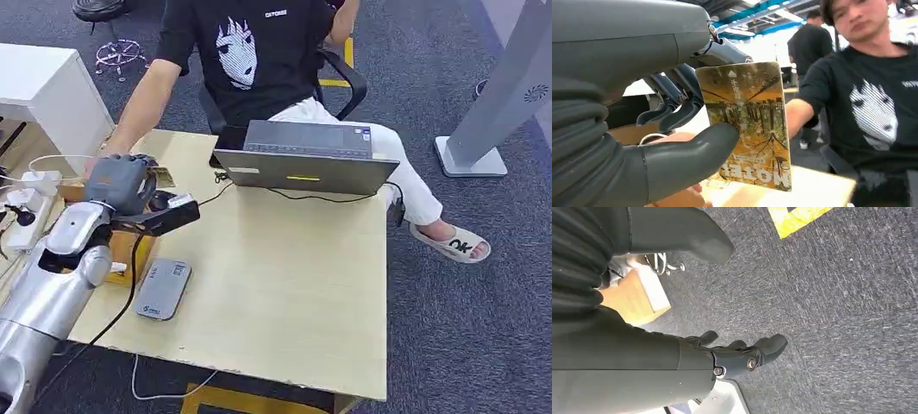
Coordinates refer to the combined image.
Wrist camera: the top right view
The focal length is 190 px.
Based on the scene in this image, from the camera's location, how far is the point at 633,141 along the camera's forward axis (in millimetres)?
690

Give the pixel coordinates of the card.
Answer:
[744, 125]

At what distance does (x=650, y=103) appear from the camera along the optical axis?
750 mm
